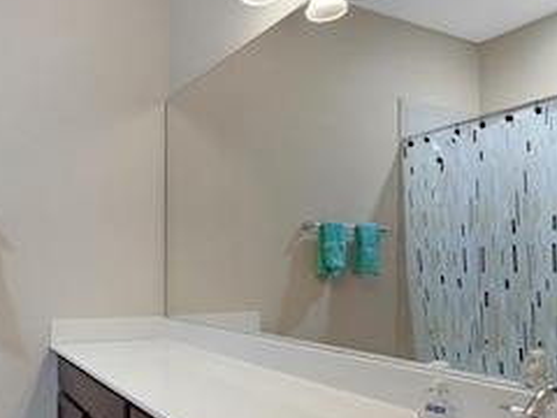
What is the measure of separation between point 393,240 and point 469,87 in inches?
15.4

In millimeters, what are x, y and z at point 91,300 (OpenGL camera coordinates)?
(-829, -405, -2172)

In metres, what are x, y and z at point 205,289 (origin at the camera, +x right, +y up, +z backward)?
(-0.32, -0.33, -2.11)

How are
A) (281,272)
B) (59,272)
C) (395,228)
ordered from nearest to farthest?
(395,228) → (281,272) → (59,272)

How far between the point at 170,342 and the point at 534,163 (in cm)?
156

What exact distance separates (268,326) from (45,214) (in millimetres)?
1047

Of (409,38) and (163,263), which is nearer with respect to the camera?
(409,38)

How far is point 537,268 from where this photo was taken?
3.90ft

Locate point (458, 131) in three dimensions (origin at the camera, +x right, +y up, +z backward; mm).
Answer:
(377, 160, -1345)

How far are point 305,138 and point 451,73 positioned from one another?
51 cm

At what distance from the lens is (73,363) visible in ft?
5.79

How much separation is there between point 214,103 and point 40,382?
53.0 inches

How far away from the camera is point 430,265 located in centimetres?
138

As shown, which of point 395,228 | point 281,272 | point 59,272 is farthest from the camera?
point 59,272

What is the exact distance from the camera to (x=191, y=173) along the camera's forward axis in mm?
2271

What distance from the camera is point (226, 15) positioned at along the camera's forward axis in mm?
2140

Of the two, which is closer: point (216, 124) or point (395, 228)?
point (395, 228)

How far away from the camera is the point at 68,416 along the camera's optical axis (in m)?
1.85

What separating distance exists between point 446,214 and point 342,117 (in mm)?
446

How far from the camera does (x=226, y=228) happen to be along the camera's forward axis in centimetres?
205

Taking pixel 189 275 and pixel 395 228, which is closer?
pixel 395 228

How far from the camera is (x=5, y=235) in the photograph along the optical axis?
6.50 feet

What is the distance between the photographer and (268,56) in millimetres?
1925
